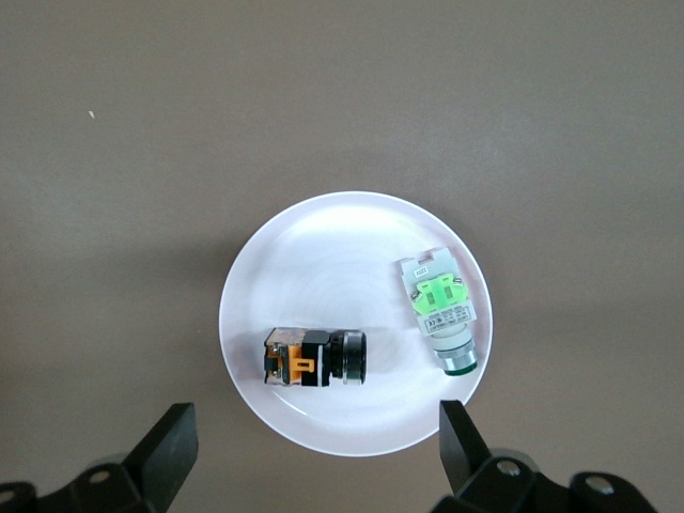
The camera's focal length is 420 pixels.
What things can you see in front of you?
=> I can see a round plate, two small switch-like components and my black gripper fingers over a plain brownish-grey surface.
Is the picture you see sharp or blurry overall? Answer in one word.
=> Sharp
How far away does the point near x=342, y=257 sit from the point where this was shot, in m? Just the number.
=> 0.288
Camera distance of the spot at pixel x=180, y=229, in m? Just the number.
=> 0.292
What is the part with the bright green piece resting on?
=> It is resting on a white plate.
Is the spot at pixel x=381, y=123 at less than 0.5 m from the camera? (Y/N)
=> Y
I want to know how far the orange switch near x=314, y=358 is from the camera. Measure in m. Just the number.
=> 0.264
